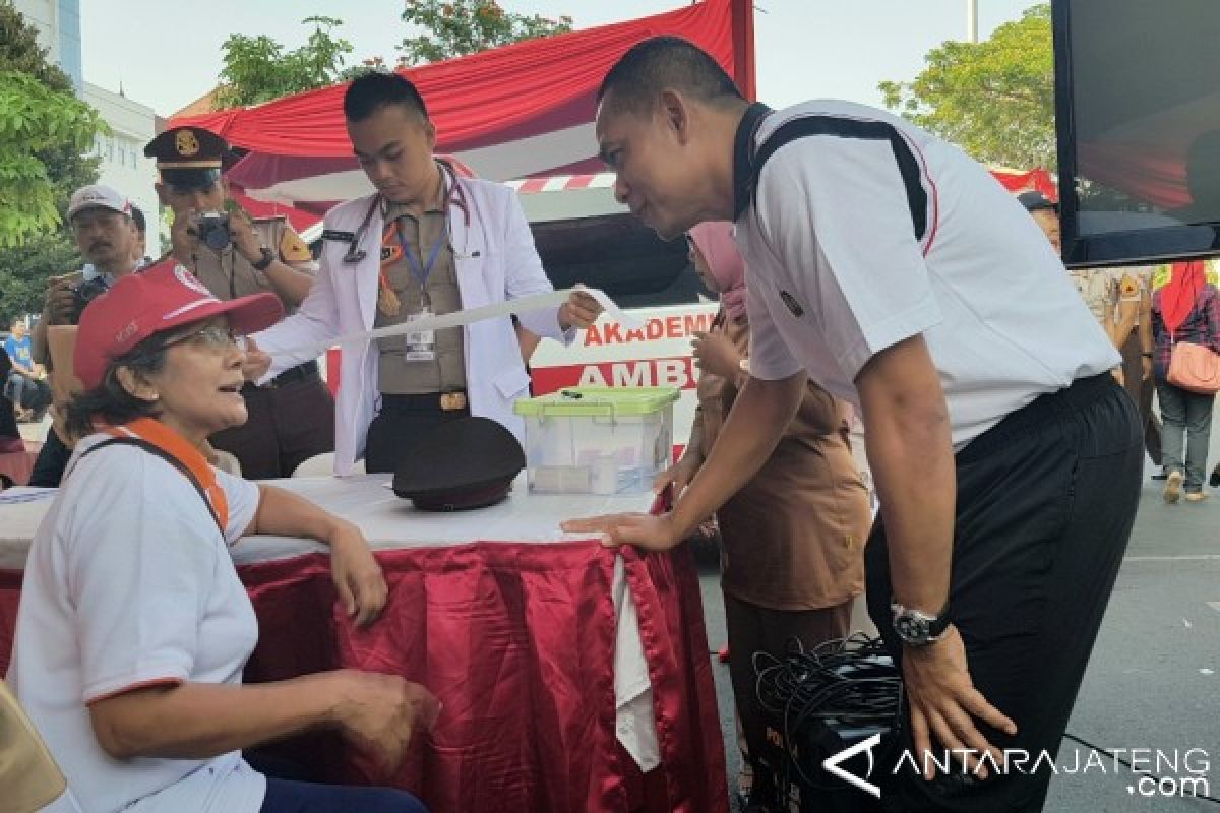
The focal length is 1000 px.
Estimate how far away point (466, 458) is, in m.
1.978
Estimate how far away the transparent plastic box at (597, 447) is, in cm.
212.9
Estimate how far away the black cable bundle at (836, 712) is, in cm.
165.4
